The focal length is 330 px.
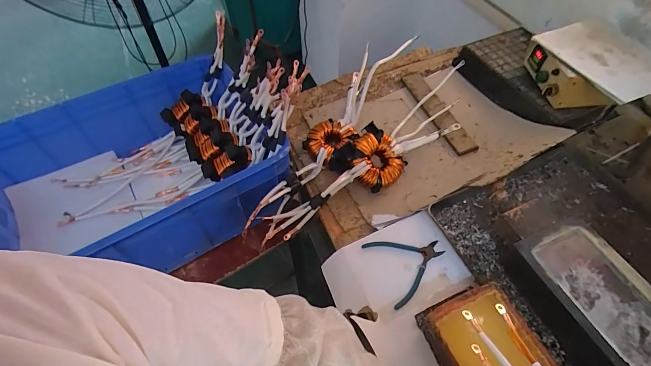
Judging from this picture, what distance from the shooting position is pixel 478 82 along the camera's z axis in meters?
0.889

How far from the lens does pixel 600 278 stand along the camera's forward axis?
51.3cm

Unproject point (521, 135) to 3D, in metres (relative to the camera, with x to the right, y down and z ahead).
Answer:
(0.461, -0.111, 0.780)

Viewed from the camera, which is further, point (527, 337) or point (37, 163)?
point (37, 163)

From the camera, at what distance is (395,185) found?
2.457 feet

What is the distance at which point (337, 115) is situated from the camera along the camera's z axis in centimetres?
86.1

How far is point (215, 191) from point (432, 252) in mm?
421

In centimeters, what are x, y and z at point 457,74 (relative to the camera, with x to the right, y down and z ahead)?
(35.7, -29.3, 89.9)

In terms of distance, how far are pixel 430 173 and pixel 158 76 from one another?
72.6 cm

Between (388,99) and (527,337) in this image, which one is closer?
(527,337)

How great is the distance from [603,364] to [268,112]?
70.1cm

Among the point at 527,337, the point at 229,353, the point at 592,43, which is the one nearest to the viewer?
the point at 229,353

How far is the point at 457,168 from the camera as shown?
2.526 ft

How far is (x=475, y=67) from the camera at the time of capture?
90.0 cm

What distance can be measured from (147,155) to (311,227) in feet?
2.081

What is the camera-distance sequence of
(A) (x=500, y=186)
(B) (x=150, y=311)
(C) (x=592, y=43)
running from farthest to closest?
(C) (x=592, y=43) > (A) (x=500, y=186) > (B) (x=150, y=311)

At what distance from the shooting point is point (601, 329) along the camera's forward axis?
469 mm

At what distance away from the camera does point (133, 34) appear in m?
1.428

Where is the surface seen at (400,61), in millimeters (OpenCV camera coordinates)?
(221, -361, 982)

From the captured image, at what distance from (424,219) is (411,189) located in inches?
4.05

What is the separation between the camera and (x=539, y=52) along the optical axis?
810 mm

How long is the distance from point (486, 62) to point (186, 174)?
856 mm
